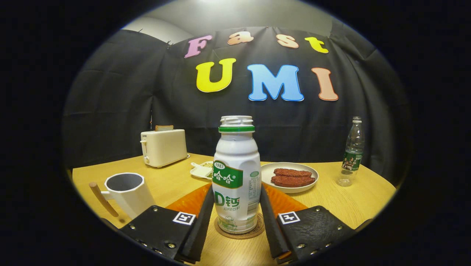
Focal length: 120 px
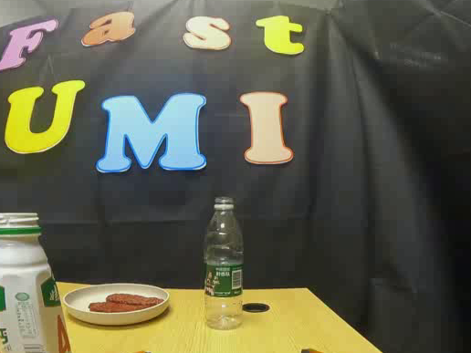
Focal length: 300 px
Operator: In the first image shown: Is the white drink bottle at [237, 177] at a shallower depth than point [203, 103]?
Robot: yep
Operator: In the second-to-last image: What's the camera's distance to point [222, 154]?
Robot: 4.3 inches
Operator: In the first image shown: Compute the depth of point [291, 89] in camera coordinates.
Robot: 24.5 inches
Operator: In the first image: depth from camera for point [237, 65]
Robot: 26.9 inches
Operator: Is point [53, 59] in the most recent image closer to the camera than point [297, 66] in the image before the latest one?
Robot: nope
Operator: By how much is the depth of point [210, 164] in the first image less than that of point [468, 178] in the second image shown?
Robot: 4.6 inches
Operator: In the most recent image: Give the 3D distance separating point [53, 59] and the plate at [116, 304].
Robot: 41.6 inches
